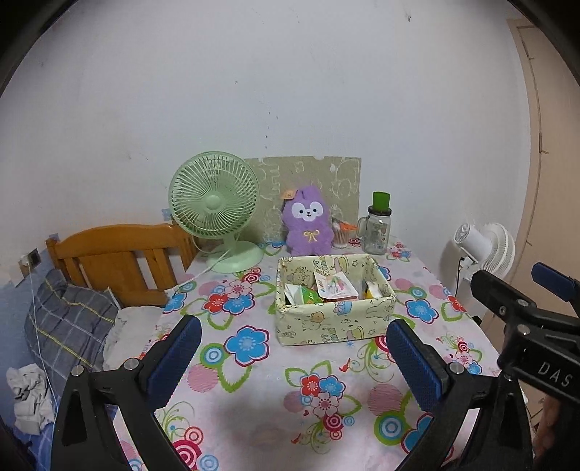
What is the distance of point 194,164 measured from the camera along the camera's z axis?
42.9 centimetres

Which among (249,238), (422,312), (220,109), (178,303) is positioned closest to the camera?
(422,312)

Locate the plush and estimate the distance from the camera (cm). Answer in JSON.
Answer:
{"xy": [308, 226], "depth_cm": 63.2}

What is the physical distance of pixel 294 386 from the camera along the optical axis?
0.304 m

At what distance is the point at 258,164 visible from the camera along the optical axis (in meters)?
0.656

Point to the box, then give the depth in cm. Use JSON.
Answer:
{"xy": [332, 313], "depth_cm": 33.1}

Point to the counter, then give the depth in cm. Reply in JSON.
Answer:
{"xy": [254, 399], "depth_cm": 28.2}

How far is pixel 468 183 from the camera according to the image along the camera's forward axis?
70.1 centimetres

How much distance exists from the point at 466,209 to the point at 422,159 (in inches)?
13.71

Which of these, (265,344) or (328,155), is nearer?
(265,344)

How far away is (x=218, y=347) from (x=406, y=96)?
2.980 ft

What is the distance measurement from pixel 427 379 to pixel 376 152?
2.427 feet

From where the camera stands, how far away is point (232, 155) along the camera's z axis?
448mm

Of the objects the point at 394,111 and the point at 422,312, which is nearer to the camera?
the point at 422,312

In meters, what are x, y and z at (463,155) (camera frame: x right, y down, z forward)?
(0.699, -0.400, 0.648)

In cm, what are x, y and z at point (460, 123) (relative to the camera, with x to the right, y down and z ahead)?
(67.0, -52.1, 58.3)

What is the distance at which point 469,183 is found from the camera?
0.701 m

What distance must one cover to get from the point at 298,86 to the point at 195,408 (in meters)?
0.815

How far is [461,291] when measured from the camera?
39.16 inches

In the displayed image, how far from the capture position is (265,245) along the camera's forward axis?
750mm
